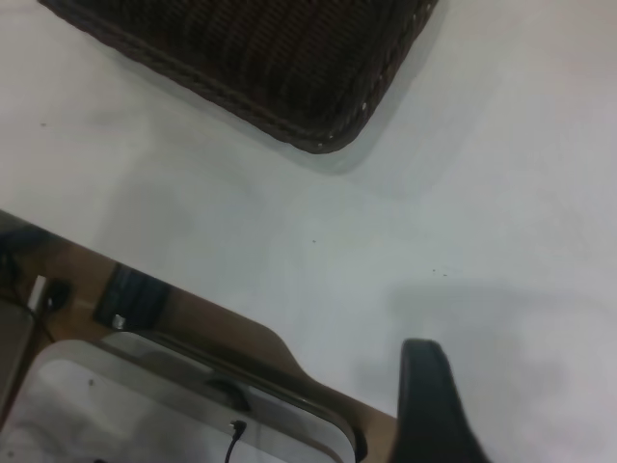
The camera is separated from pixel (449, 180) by 50.9 cm.
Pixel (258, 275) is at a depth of 52.1 cm.
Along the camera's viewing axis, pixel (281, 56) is 50.8 cm out.
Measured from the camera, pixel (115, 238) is 53.8 cm away.
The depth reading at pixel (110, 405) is 83.9 cm.
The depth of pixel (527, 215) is 49.9 cm.
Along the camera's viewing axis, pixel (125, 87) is 54.9 cm out.
